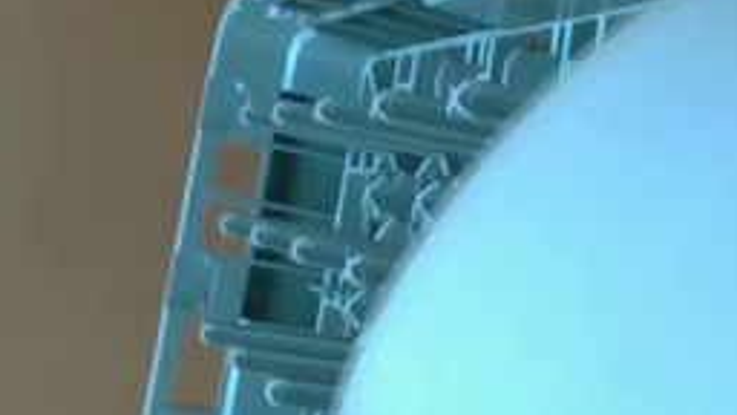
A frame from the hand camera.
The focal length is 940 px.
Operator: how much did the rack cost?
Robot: can't tell from the photo
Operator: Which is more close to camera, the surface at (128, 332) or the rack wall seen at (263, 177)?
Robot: rack wall seen at (263, 177)
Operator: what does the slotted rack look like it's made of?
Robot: plastic, by the look of it
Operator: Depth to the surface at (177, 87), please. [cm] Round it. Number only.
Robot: 65
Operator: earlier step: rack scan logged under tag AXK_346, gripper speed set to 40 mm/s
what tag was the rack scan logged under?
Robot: the rack scan was logged under tag AXK_346.
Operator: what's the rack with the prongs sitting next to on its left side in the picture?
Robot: it's next to a plain brown surface.
